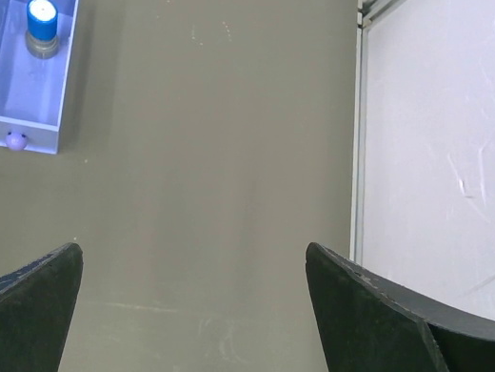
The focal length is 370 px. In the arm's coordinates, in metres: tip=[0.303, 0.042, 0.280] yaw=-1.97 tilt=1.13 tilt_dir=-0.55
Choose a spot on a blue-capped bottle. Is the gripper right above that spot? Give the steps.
Blue-capped bottle: pixel (42, 26)
Where the gripper would land: (118, 274)
Error right in the image ≈ -0.092 m
Error up in the image ≈ 0.227 m
Image right, in the arm's axes = (cos(yaw), sin(yaw)) = (cos(-1.97), sin(-1.97)) = (-0.389, -0.921)
Image up, in the arm's axes = (-sin(yaw), cos(yaw)) = (0.921, -0.389)
Move = error right · image right + error up · image up = -0.092 · (-0.389, -0.921) + 0.227 · (0.921, -0.389) = (0.245, -0.004) m
Target = tip + move = (0.303, 0.042) + (0.245, -0.004) = (0.548, 0.038) m
Length of the move = √(0.245² + (-0.004)²) = 0.245 m
Lined up (within 0.02 m)? 0.245 ≥ 0.02, so no
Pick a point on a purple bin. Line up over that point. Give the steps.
Purple bin: pixel (12, 91)
Where the gripper would land: (118, 274)
Error right in the image ≈ -0.121 m
Error up in the image ≈ 0.186 m
Image right, in the arm's axes = (cos(yaw), sin(yaw)) = (cos(-1.97), sin(-1.97)) = (-0.389, -0.921)
Image up, in the arm's axes = (-sin(yaw), cos(yaw)) = (0.921, -0.389)
Move = error right · image right + error up · image up = -0.121 · (-0.389, -0.921) + 0.186 · (0.921, -0.389) = (0.218, 0.039) m
Target = tip + move = (0.303, 0.042) + (0.218, 0.039) = (0.521, 0.081) m
Length of the move = √(0.218² + 0.039²) = 0.221 m
Already lined up (within 0.02 m)? 0.221 ≥ 0.02, so no
